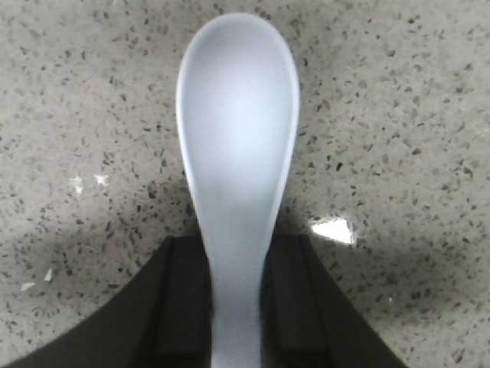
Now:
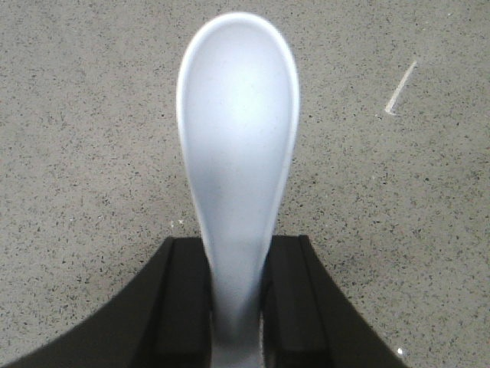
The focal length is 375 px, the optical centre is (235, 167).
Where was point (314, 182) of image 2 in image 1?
[452, 85]
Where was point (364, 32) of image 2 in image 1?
out of view
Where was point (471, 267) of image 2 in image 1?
out of view
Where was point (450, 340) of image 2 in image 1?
out of view
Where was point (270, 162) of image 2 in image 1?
moved
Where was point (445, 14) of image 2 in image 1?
out of view
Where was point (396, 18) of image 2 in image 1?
out of view
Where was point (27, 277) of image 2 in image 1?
out of view
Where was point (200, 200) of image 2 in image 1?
moved
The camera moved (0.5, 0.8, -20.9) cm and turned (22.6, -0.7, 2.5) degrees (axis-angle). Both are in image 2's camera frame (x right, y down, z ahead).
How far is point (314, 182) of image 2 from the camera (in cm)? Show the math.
Match in image 1: (452, 85)
Lens distortion: small
Corrected for the turn = (452, 85) rotated by (-22.6, 0.7, -2.5) degrees = (455, 225)
Parallax in x = 455 - 314 = 141 px
Pixels from centre = 455 - 235 = 220 px
Depth = (focal length · move right - pixels from centre · move ahead) / parallax = (375 · 0.5 - 220 · (-20.9)) / 141 = (187.5 - (-4598)) / 141 = 4785.5 / 141 = 33.9 cm
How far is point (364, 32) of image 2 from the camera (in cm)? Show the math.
Match in image 1: out of view, so can't triangulate
Depth by eye ≈ 39.6 cm
